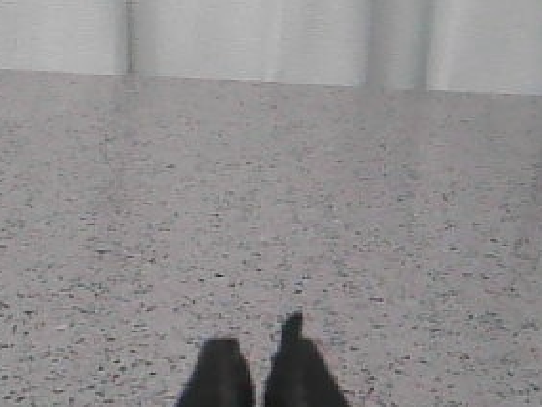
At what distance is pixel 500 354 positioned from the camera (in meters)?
0.33

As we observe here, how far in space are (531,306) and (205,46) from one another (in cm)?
33.5

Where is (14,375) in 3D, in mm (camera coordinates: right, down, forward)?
(-80, 53, 299)

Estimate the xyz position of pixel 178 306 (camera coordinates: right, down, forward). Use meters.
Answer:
(-0.034, 0.037, 0.344)

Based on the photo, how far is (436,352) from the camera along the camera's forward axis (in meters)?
0.33

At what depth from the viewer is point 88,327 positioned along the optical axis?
1.075 feet

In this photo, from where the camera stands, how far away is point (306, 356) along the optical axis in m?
0.11

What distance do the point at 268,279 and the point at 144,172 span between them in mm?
118

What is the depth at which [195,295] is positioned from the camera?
354 millimetres

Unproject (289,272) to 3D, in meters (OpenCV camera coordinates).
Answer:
(0.007, 0.027, 0.375)

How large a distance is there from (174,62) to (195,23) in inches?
1.23

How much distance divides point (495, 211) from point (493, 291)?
0.08 m

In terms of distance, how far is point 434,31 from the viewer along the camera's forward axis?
2.064 ft

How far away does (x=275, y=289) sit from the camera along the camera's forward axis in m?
0.36

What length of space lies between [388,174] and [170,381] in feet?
0.70

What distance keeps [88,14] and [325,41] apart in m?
0.15

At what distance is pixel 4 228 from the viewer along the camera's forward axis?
394mm

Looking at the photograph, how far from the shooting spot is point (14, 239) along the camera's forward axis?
38.4 centimetres
